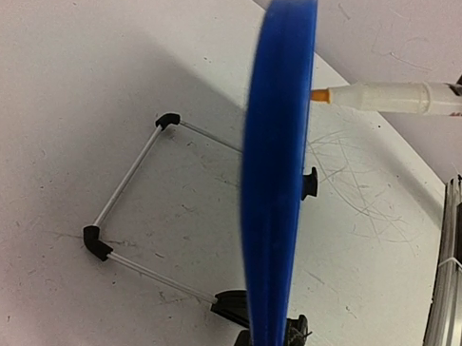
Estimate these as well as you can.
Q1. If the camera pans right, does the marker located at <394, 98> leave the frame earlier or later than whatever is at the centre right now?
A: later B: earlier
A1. A

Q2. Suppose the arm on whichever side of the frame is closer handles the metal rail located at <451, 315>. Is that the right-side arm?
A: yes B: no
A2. A

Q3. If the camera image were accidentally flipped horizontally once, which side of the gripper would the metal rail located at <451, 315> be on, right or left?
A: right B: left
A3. B

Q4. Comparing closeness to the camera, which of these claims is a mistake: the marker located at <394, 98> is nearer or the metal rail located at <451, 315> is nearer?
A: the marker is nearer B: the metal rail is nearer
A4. B

